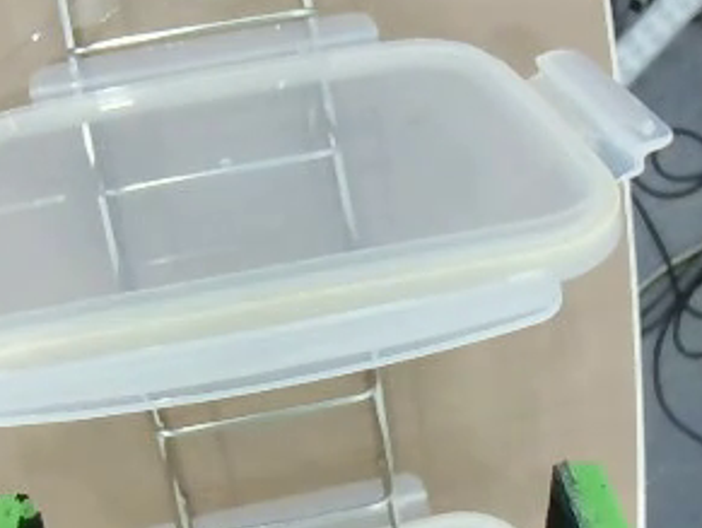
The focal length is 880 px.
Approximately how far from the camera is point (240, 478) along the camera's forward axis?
1.168 feet

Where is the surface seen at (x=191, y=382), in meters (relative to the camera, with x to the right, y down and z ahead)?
(-0.036, 0.027, 0.197)

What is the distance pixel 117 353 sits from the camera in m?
0.19

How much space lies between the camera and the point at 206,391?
19.9cm

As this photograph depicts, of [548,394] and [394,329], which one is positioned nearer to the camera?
[394,329]

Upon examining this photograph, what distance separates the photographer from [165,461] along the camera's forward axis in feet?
1.14

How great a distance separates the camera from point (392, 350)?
0.682 feet

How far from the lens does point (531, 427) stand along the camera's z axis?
376 millimetres

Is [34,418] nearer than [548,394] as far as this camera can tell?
Yes

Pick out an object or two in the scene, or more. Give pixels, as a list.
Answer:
- wire rack (273, 440)

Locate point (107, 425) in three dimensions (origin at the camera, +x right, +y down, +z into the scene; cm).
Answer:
(-9.9, 6.5, 34.1)

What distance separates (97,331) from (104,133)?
0.14m

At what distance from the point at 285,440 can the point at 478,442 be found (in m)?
0.08

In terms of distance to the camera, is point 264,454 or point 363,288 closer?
point 363,288

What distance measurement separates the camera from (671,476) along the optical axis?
1640mm

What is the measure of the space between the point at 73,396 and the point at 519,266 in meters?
0.11

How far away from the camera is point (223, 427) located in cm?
34.9

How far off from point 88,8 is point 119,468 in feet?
0.60
